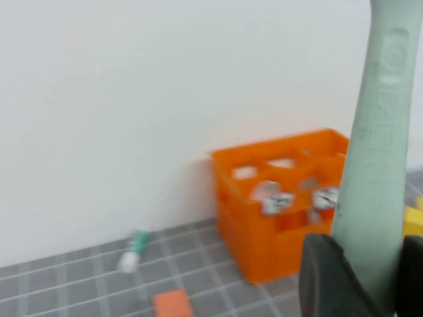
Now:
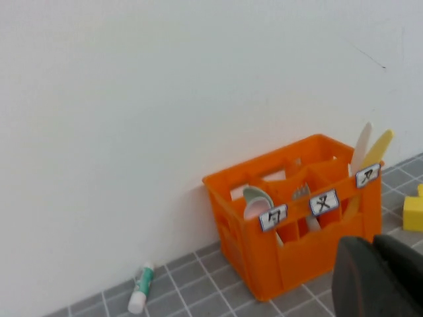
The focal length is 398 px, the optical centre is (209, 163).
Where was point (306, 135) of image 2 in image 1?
[319, 127]
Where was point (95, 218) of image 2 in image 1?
[100, 175]
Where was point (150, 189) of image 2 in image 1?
[158, 156]
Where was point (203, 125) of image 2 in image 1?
[220, 101]
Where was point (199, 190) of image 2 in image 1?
[203, 163]
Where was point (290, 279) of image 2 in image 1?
[281, 265]
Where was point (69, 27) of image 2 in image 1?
out of view
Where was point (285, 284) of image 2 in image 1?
[275, 269]
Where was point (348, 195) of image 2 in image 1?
hidden
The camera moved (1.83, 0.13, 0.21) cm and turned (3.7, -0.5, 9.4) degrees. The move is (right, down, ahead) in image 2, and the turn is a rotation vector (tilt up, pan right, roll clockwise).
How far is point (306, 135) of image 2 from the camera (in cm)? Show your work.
In image 1: (319, 127)
Lens distortion: small
With the camera's turn undone = (319, 127) rotated by (-3.7, 0.5, -9.4) degrees = (317, 135)
Disparity in x = 317 - 306 = 11 px
Pixels from centre = 317 - 209 = 108 px
Depth = (focal length * move right - pixels from centre * move ahead) / disparity = (398 * 1.83 - 108 * 0.21) / 11 = (728.34 - 22.68) / 11 = 705.66 / 11 = 64.2 cm
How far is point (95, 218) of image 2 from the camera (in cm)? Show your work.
In image 1: (100, 175)
Lens distortion: small
With the camera's turn undone = (100, 175) rotated by (-3.7, 0.5, -9.4) degrees = (109, 218)
Disparity in x = 109 - 95 = 14 px
Pixels from centre = 109 - 209 = -100 px
Depth = (focal length * move right - pixels from centre * move ahead) / disparity = (398 * 1.83 - (-100) * 0.21) / 14 = (728.34 - (-21)) / 14 = 749.34 / 14 = 53.5 cm
